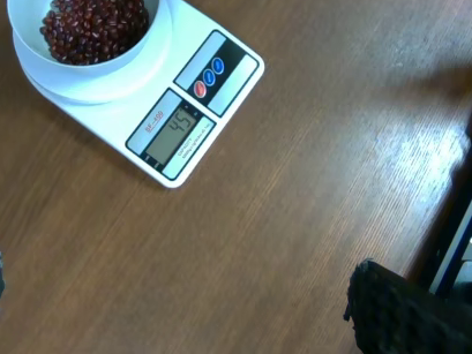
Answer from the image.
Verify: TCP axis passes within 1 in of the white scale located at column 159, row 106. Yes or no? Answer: no
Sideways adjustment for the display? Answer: 0.3 in to the left
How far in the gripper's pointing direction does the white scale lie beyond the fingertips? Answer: about 10.0 in
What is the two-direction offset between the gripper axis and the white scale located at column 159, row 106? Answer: 0.8 in to the left; 1.8 in down
